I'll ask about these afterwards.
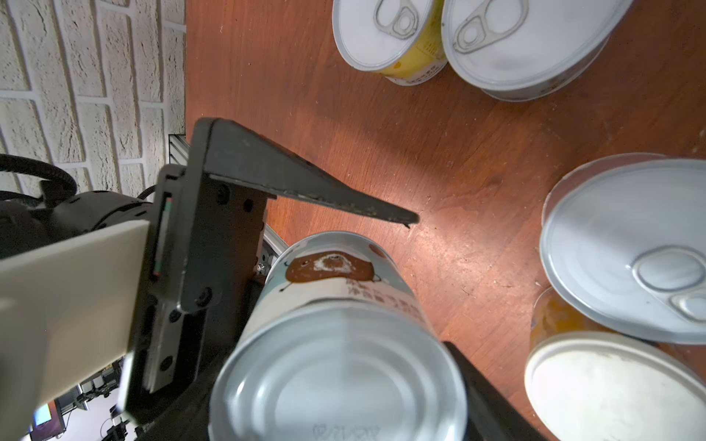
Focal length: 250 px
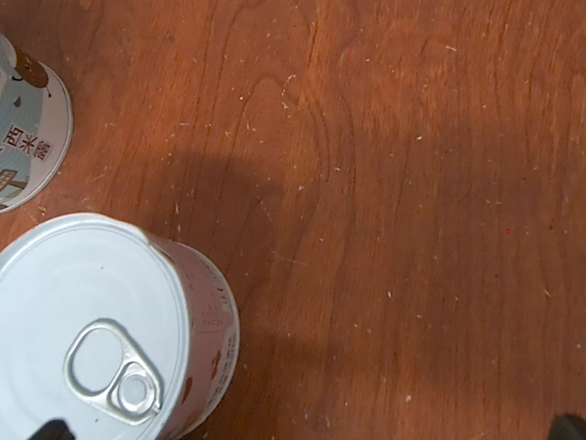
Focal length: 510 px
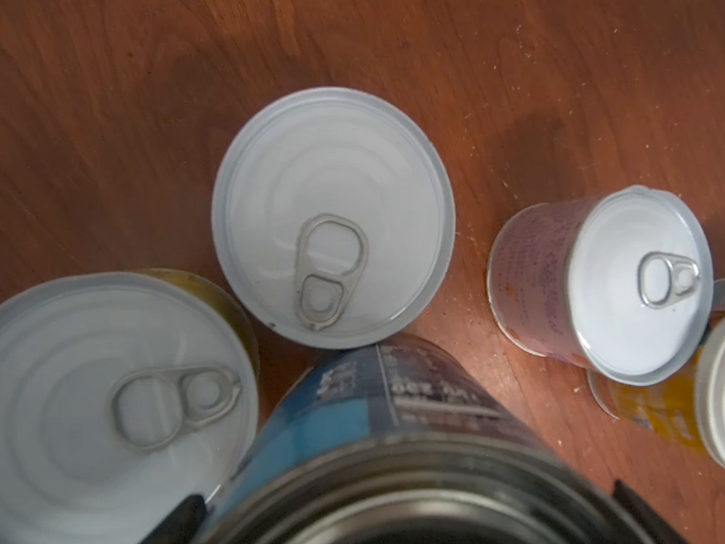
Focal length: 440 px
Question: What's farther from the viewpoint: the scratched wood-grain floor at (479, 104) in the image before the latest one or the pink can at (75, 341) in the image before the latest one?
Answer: The scratched wood-grain floor.

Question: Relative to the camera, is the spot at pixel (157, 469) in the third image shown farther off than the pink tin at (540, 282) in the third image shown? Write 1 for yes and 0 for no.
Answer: 0

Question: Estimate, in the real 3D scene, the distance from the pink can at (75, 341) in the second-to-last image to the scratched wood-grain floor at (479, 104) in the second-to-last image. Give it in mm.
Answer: 176 millimeters.

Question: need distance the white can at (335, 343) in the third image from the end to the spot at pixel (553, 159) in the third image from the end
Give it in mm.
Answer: 188 millimeters.

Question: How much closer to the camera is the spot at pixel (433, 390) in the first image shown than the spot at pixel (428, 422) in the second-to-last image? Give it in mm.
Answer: 132 millimeters.

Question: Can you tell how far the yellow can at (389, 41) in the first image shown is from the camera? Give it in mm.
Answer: 159 millimeters.

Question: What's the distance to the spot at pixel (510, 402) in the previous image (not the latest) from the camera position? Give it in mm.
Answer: 198 millimeters.

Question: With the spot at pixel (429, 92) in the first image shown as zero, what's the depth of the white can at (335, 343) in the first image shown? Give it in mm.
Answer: -139 millimeters.

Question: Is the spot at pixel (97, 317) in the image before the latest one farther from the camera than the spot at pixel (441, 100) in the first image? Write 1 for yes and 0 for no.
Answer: 0

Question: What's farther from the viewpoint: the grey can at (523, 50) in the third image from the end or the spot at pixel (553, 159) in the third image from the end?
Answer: The spot at pixel (553, 159) in the third image from the end.

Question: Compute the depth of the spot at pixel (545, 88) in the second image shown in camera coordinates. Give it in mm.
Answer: 214 millimeters.

